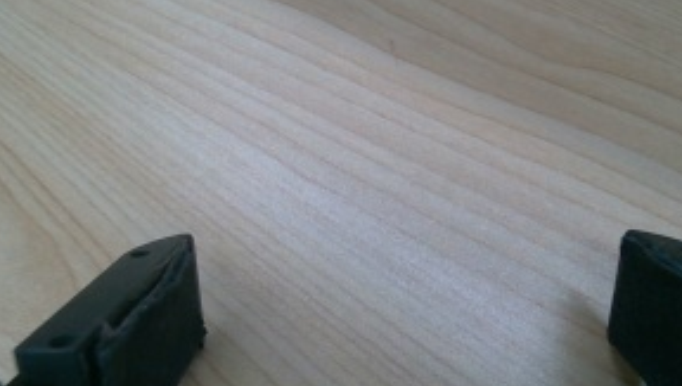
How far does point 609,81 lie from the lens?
132 mm

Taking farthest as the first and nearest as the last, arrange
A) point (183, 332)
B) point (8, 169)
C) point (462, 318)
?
point (8, 169) → point (462, 318) → point (183, 332)

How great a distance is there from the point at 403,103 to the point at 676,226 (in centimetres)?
6.9

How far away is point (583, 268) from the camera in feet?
0.346

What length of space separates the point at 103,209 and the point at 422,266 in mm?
72

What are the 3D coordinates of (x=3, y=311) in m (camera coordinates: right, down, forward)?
(-0.068, 0.024, 0.105)

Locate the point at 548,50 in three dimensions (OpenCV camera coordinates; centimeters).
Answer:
(5.6, -3.8, 13.8)

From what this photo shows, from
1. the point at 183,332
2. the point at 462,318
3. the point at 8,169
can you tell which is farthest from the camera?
the point at 8,169

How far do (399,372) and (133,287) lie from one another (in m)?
0.052

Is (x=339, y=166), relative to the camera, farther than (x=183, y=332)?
Yes

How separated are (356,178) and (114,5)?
0.091m

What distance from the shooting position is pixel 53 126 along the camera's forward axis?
0.130 meters

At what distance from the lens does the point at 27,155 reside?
12.6cm

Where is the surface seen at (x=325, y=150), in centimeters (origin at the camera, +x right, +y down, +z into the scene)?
(-0.3, -1.0, 12.3)

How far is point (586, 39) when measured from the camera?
140 millimetres

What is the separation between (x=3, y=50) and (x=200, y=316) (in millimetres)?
101

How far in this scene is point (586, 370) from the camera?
0.311 ft

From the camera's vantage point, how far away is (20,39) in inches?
5.80

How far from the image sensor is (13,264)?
11.1 cm

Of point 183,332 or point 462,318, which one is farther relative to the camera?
point 462,318

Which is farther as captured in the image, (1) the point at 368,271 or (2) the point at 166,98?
(2) the point at 166,98

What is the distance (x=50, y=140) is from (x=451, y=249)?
9.8cm

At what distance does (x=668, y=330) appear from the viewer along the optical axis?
0.071 m
